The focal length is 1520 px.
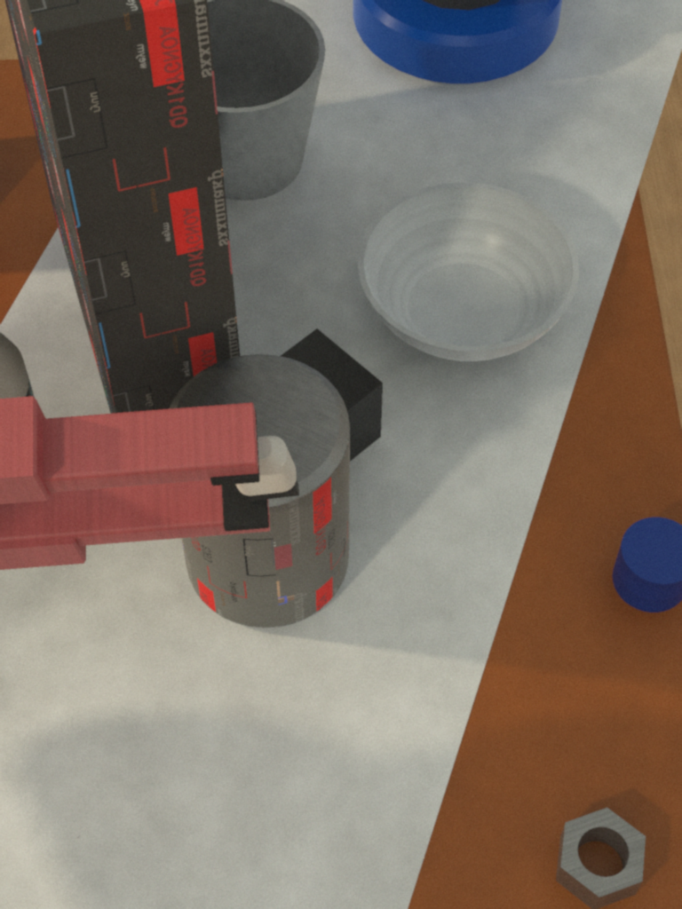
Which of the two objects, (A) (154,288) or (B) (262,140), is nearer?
(A) (154,288)

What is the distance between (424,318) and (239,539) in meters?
0.21

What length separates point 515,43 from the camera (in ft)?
2.79

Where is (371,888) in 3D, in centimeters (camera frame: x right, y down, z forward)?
(1.2, 17.4, 61.3)

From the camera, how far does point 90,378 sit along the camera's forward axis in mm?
754

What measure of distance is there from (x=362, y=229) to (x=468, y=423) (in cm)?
13.5

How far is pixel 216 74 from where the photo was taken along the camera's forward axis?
824 mm

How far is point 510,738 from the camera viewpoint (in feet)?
2.13

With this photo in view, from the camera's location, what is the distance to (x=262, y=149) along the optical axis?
780 millimetres

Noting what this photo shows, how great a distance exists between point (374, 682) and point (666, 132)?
1644mm

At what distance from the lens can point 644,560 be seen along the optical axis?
666 millimetres

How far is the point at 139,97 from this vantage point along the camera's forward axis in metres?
0.52

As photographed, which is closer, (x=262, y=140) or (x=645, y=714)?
(x=645, y=714)

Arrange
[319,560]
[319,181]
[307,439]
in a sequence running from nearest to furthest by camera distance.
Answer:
[307,439], [319,560], [319,181]

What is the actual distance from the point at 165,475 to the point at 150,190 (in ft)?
0.38

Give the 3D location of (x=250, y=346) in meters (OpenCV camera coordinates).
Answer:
(-0.045, -0.054, 0.765)

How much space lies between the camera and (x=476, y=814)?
2.068 feet
